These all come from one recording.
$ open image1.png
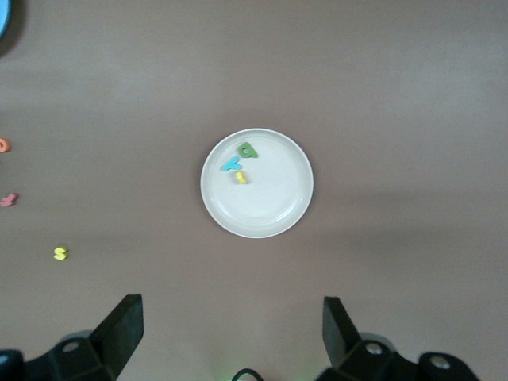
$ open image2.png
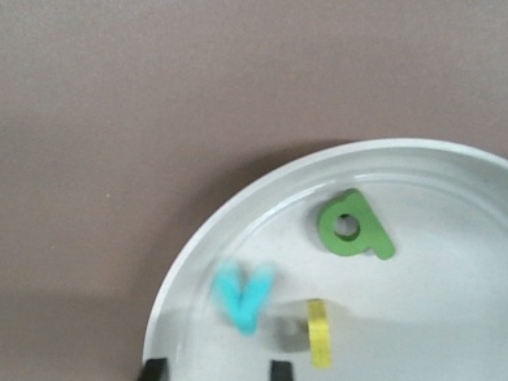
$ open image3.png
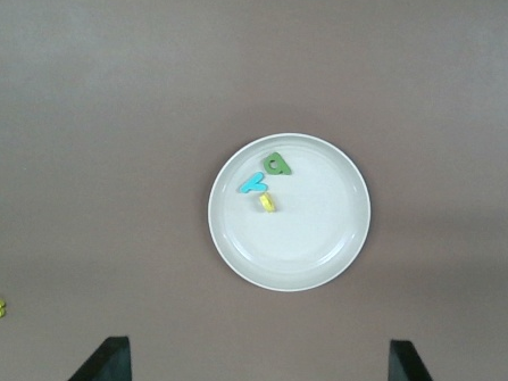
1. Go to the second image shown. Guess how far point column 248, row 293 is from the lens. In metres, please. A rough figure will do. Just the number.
0.21
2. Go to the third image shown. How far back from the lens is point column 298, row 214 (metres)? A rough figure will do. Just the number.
0.56
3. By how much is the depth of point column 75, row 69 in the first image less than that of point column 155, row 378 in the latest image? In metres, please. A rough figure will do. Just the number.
0.09
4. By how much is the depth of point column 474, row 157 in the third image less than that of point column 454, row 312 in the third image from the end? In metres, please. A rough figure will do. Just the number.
0.09
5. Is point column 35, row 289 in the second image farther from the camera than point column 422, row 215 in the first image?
No
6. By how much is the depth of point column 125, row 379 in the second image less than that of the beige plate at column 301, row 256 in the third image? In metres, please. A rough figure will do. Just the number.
0.33
